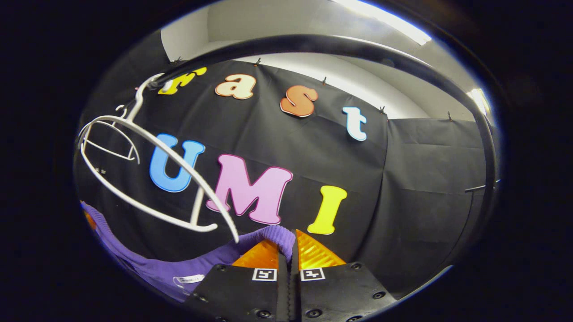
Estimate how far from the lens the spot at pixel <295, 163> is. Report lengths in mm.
622 mm or so.

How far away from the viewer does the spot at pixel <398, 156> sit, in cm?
Looks like 78 cm.

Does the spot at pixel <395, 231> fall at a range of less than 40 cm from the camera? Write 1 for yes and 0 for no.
0

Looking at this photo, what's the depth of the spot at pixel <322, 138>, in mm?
Roughly 688 mm from the viewpoint.

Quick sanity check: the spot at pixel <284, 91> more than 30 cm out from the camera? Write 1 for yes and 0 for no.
1

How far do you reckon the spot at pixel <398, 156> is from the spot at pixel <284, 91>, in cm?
Roughly 89 cm.

